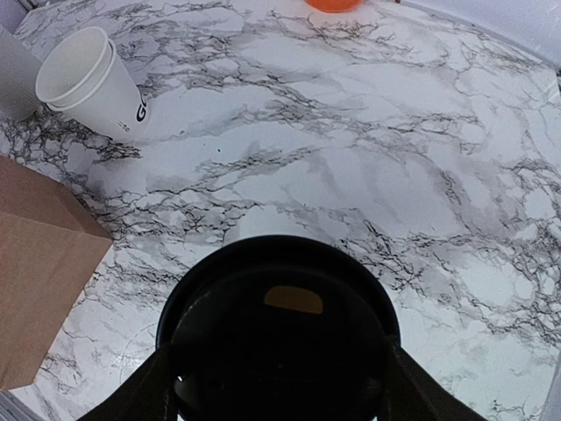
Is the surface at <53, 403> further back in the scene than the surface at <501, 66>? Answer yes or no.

No.

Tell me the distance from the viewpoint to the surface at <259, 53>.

The range from the camera to the surface at <259, 53> is 0.342 metres.

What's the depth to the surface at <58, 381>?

The surface at <58, 381> sits 0.269 metres from the camera.

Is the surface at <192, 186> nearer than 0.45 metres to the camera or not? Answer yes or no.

Yes.

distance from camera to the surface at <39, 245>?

The estimated depth of the surface at <39, 245> from the camera is 0.201 metres.

